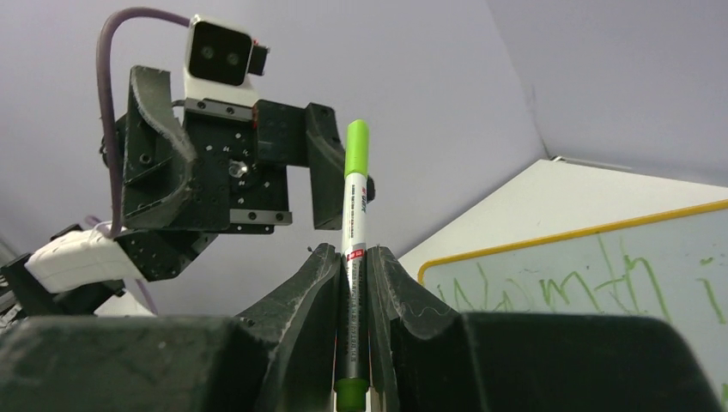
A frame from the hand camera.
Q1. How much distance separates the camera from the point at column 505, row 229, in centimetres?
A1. 73.9 cm

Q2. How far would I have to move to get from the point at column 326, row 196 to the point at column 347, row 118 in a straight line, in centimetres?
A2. 54.0 cm

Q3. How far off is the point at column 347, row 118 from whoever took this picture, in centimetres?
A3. 76.0 cm

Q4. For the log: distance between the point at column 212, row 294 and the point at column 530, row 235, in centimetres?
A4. 64.1 cm

